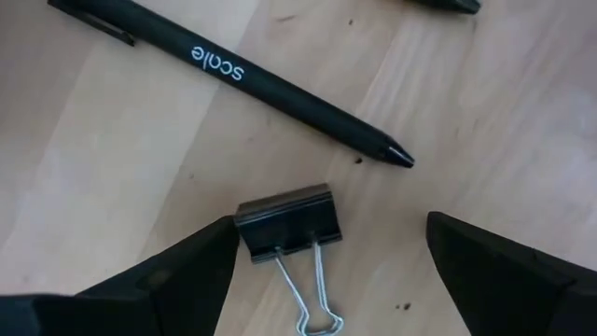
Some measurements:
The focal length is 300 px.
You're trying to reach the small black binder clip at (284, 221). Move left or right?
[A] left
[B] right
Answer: A
